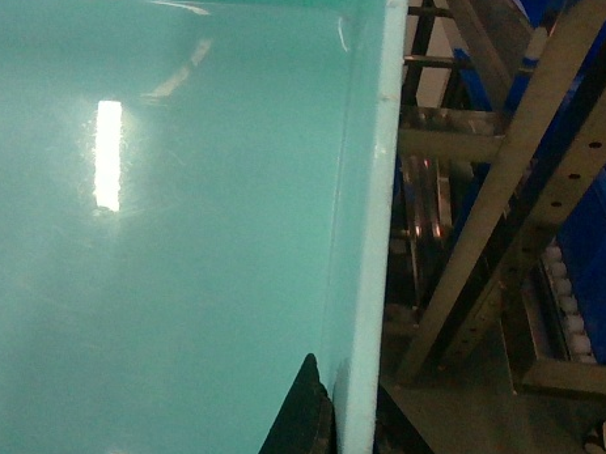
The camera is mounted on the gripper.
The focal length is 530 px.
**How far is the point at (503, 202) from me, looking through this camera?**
60.6 centimeters

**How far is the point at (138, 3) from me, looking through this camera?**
20.4 centimeters

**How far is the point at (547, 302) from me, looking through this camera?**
80.4 centimeters

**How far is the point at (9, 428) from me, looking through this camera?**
16.5 centimeters

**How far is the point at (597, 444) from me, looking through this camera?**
92.4 centimeters

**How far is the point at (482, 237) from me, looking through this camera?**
66.4 centimeters

